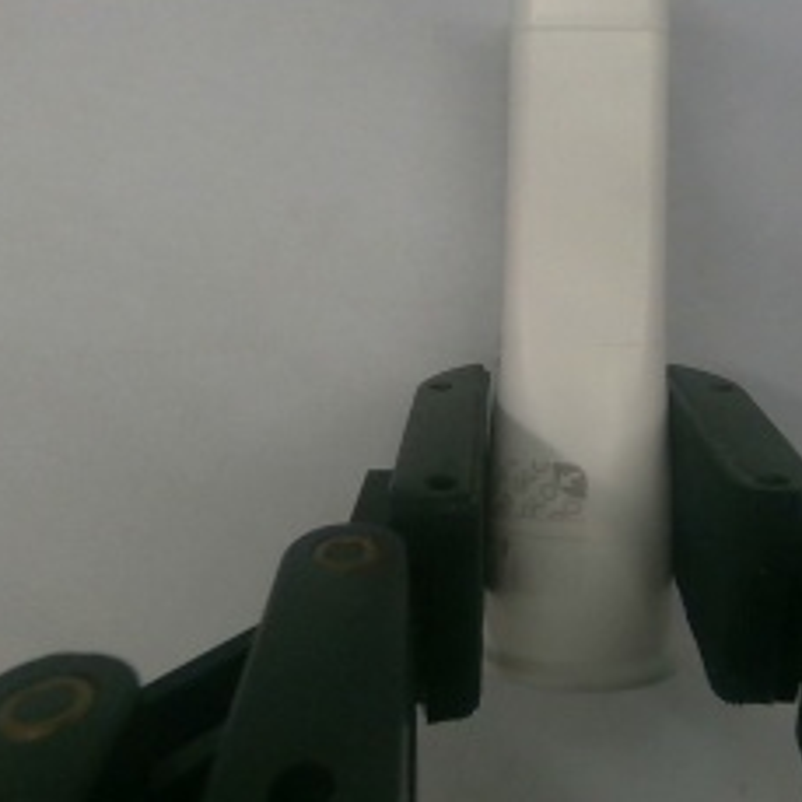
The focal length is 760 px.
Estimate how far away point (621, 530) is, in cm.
8.0
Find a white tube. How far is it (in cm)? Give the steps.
Location: (579, 590)
Endpoints: (506, 325), (660, 325)
Size in the image = 660 - 506 = 154 px
Actual size ~ 1.6 cm
Depth = focal length * actual size / size in the image = 760 * 1.6 / 154 = 7.9 cm
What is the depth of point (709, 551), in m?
0.075
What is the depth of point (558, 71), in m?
0.080
